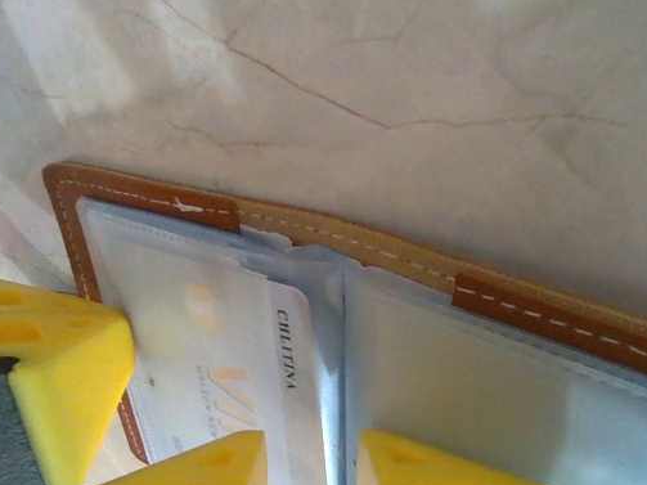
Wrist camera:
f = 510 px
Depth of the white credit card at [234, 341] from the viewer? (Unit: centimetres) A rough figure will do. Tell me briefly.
Depth: 10 centimetres.
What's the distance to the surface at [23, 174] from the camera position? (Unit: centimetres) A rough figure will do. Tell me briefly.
It's roughly 13 centimetres from the lens.
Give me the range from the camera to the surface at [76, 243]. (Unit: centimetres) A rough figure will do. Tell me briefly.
It's roughly 12 centimetres from the lens.
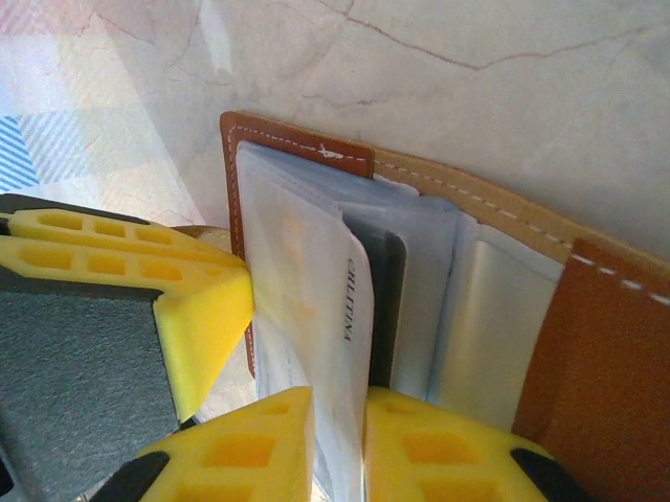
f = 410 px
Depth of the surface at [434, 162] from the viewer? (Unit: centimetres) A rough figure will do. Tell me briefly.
Depth: 8 centimetres.
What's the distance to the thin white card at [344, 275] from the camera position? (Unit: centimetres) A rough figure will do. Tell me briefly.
It's roughly 8 centimetres from the lens.
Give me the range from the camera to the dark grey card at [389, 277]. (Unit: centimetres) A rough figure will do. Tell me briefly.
It's roughly 8 centimetres from the lens.
